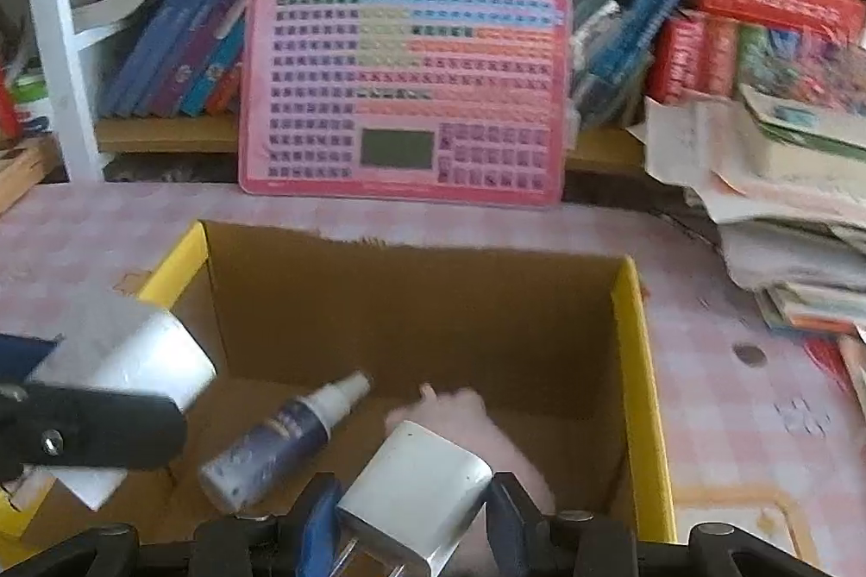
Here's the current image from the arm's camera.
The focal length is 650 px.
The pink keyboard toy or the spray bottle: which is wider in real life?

The pink keyboard toy

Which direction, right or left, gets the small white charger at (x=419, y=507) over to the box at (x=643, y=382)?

Right

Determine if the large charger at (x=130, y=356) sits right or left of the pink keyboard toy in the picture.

Left

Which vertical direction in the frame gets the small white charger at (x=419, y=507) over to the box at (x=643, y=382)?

Up

